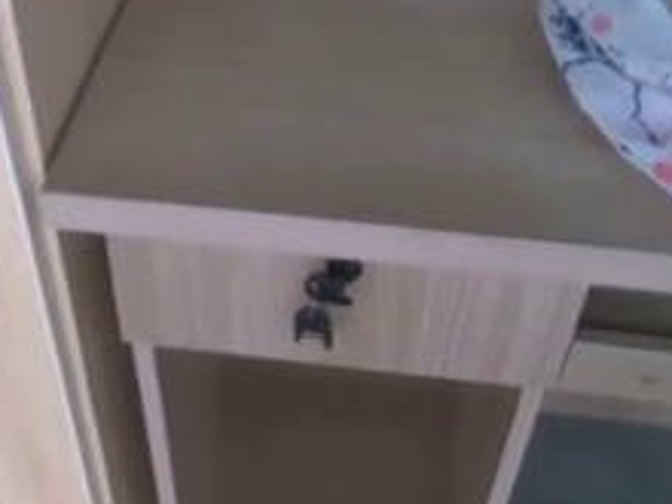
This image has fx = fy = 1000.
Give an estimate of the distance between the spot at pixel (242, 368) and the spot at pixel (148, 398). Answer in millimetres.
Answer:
400
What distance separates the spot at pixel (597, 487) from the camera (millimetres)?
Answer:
1134
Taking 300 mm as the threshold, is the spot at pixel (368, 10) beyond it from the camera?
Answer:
yes
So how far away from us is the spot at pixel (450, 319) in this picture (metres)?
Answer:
0.591
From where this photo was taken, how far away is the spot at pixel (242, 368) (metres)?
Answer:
1.094
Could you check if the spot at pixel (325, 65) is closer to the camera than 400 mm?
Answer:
no
